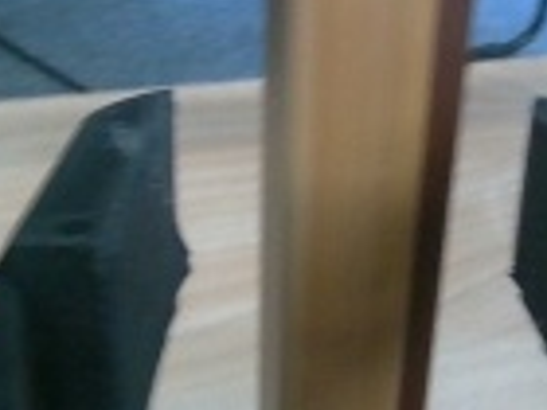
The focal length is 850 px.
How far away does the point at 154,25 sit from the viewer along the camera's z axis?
1.316 m

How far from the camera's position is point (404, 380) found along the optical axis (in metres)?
0.099

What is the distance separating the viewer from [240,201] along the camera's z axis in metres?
0.336

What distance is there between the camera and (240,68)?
4.202 feet

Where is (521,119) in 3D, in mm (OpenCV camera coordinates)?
(114, -40, 387)

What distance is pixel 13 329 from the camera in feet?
0.224

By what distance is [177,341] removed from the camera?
29.4 cm

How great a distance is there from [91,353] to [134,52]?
4.063 feet

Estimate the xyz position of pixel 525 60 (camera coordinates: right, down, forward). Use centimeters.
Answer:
(12.4, -7.1, 41.3)

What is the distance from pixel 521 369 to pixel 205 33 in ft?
3.569

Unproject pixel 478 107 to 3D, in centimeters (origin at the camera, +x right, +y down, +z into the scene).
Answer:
(9.4, -4.5, 38.8)

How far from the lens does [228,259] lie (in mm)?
318

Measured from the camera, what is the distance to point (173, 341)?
29.4cm

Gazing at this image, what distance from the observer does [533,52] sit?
4.548ft
